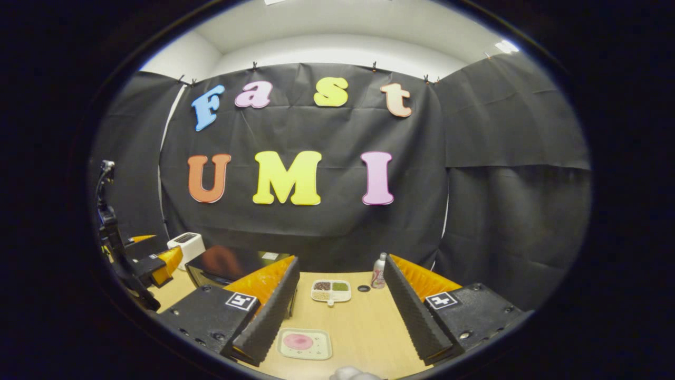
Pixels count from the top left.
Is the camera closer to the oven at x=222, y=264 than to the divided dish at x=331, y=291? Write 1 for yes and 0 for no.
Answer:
1
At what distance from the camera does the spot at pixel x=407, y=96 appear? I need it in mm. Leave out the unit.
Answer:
778
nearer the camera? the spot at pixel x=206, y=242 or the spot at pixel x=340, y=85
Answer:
spot at pixel x=206, y=242
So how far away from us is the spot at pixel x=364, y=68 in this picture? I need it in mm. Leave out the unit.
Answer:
771
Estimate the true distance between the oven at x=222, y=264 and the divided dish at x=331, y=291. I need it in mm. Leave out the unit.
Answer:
415
